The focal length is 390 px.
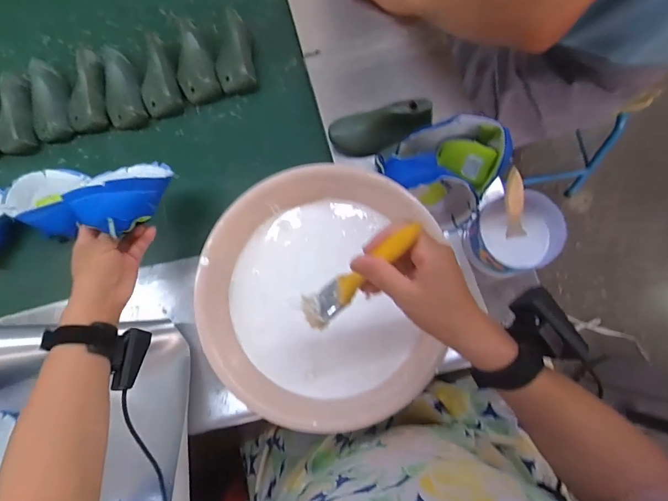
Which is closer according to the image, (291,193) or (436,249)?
(436,249)

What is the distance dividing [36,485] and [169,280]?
324 millimetres

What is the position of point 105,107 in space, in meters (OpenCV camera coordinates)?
(-0.408, -0.255, 0.690)

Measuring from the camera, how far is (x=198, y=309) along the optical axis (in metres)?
0.467

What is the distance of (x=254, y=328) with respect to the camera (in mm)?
506

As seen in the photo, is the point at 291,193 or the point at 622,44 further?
the point at 622,44

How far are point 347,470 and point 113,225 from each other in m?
0.381

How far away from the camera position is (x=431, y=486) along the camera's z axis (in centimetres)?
30.1

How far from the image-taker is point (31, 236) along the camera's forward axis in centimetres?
65.6

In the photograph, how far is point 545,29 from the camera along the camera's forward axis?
1.616 feet

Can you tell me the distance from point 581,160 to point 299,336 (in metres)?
1.149

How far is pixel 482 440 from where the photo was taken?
1.603 ft

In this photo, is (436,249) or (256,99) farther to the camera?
(256,99)

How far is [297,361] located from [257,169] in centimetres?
32.3

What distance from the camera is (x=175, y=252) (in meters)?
0.638

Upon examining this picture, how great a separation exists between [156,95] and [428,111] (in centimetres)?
46.4

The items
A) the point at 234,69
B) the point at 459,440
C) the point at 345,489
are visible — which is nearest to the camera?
the point at 345,489

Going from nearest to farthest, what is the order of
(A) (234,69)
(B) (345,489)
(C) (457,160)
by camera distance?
(B) (345,489) < (C) (457,160) < (A) (234,69)

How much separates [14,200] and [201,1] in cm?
48.5

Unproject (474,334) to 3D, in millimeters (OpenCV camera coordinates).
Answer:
(121, 72, 333)

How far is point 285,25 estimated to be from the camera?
2.317 feet

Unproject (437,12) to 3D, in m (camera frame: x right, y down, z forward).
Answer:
(0.167, -0.382, 0.621)

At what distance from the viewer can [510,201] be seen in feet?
1.626
